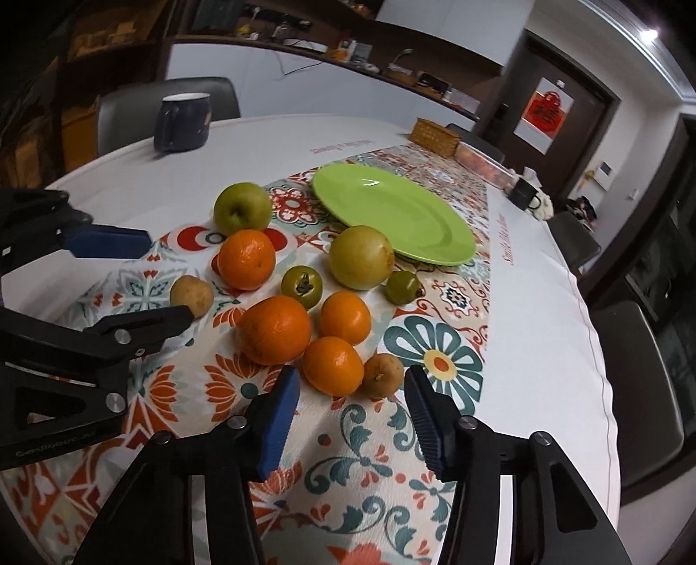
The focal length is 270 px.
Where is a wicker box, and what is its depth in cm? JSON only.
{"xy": [435, 137], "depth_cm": 77.5}
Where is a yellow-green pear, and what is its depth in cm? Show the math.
Location: (361, 257)
Endpoints: (333, 276), (387, 239)
Apparent size = √((387 − 333)² + (276 − 239)²) = 65 px
True size ≈ 4.8 cm
Depth = focal length × true size / apparent size = 270 × 4.8 / 65 = 19.9 cm
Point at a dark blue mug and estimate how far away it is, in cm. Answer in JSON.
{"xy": [183, 122], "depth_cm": 25.8}
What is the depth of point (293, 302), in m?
0.139
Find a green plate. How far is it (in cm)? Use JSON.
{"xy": [392, 209], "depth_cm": 32.8}
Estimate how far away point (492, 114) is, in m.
1.590
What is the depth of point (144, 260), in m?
0.162
